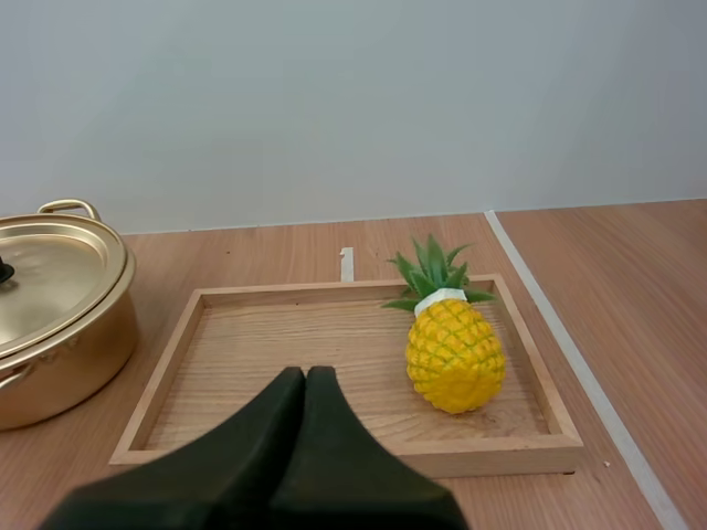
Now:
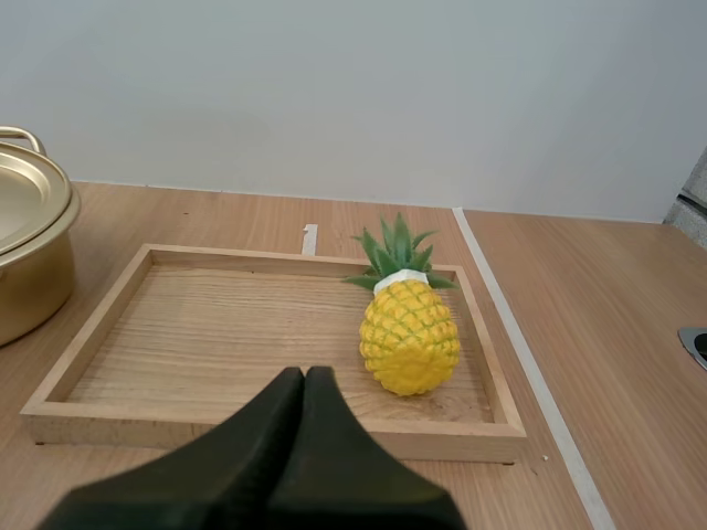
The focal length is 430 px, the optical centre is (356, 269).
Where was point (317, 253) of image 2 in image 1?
[356, 277]
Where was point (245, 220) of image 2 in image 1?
[284, 252]
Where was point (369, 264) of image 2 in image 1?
[407, 284]
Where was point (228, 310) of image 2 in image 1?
[278, 345]
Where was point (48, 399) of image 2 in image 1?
[130, 448]
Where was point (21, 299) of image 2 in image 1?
[96, 357]
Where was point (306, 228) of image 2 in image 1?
[342, 252]
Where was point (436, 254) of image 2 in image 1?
[473, 264]
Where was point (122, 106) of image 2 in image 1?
[159, 162]
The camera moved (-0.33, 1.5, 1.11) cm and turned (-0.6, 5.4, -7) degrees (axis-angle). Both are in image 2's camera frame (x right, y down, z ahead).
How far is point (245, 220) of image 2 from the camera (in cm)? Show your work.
Match in image 1: (284, 252)
Lens distortion: small
Corrected for the turn = (284, 252) rotated by (0.6, -5.4, 7) degrees = (245, 236)
Parallax in y = 236 - 220 = 16 px
Pixels from centre = 236 - 269 = -33 px
Depth = (focal length * move down - pixels from centre * move ahead) / parallax = (430 * 1.5 - (-33) * 1.11) / 16 = (645 - (-36.63)) / 16 = 681.63 / 16 = 42.6 cm
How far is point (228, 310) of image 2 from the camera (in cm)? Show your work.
Match in image 1: (278, 345)
Lens distortion: small
Corrected for the turn = (278, 345) rotated by (0.6, -5.4, 7) degrees = (227, 329)
Parallax in y = 329 - 310 = 19 px
Pixels from centre = 329 - 269 = 60 px
Depth = (focal length * move down - pixels from centre * move ahead) / parallax = (430 * 1.5 - 60 * 1.11) / 19 = (645 - 66.6) / 19 = 578.4 / 19 = 30.4 cm
